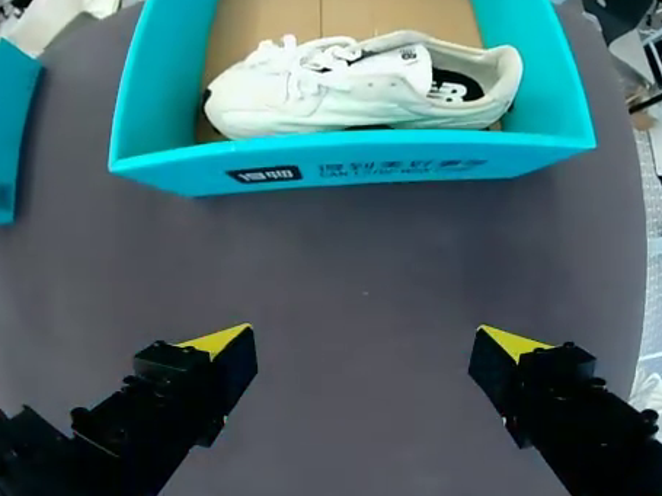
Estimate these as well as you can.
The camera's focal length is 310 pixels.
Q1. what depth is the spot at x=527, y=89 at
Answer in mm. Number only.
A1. 235

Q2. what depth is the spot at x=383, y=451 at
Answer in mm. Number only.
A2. 315

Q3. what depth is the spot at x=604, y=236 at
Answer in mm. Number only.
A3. 304

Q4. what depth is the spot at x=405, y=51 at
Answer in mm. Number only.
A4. 201

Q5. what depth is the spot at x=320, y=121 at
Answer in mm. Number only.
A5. 232

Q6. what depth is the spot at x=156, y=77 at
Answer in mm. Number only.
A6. 205

